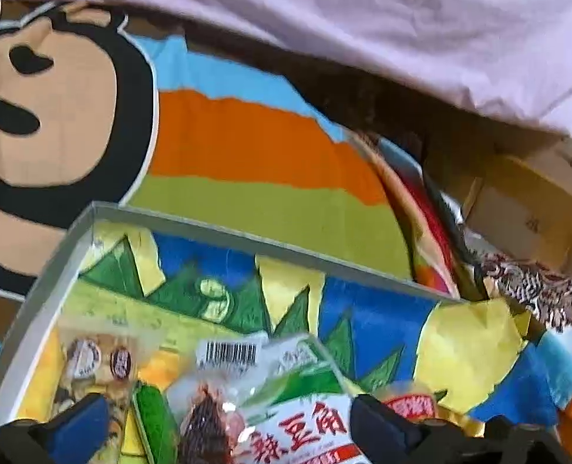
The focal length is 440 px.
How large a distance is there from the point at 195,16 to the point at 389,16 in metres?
0.217

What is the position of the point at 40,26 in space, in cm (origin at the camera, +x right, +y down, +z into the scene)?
(-21.5, -20.0, 32.3)

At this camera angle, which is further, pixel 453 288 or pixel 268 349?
pixel 453 288

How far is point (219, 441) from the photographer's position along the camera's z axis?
0.184m

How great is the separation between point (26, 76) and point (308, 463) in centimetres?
34.8

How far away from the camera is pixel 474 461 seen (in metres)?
0.079

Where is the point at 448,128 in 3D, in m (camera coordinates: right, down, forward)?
(0.267, -0.174, 0.664)

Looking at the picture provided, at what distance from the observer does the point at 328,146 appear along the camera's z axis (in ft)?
1.379

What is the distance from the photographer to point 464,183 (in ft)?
2.091

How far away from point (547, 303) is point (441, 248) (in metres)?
0.127

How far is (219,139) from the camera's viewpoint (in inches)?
14.20

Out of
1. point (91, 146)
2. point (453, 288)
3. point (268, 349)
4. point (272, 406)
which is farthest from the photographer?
point (453, 288)

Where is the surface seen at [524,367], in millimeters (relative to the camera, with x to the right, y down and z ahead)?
(193, 99, 296)

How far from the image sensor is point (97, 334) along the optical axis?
205 millimetres

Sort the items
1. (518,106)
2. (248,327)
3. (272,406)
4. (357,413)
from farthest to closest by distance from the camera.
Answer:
1. (518,106)
2. (248,327)
3. (272,406)
4. (357,413)

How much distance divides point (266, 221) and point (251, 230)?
16 mm

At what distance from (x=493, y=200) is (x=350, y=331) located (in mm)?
406

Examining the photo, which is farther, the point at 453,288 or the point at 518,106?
the point at 518,106

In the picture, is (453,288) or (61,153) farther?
(453,288)

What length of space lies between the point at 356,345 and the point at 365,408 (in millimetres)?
181

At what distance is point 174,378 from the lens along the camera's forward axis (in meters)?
0.229

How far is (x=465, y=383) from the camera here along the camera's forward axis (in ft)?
1.000

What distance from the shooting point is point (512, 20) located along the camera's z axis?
0.466 m
